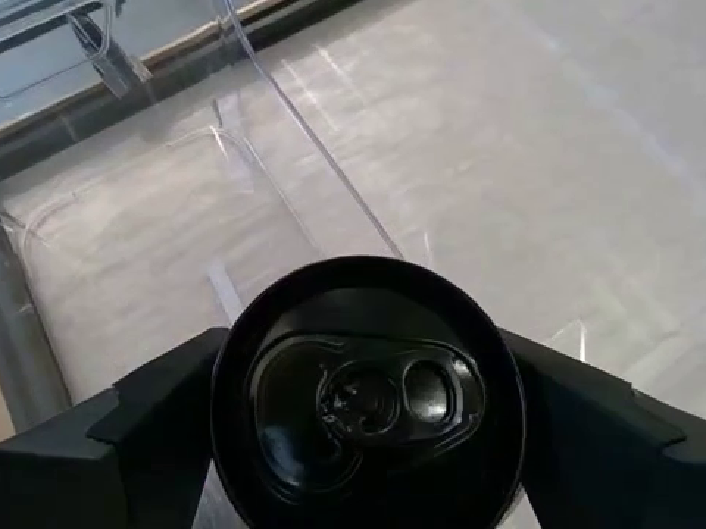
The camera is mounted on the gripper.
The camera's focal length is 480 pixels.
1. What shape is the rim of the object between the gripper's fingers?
The rim is round.
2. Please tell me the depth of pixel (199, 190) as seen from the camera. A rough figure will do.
0.28 metres.
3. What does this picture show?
A black drink can is held between the dark fingers of a gripper above a pale surface covered with clear plastic.
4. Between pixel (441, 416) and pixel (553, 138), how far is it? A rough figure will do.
0.26 metres.
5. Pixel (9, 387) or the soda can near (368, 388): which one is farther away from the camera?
Pixel (9, 387).
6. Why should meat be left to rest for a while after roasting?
Resting helps the meat keep more of its juices when it is cut.
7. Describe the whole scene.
A gripper with dark fingers holds a black can, seen from above with its pull tab facing the camera. Beneath it is a pale grey, slightly blotchy surface with shiny clear plastic over it. Dark edging runs along the left side and across the upper left corner.
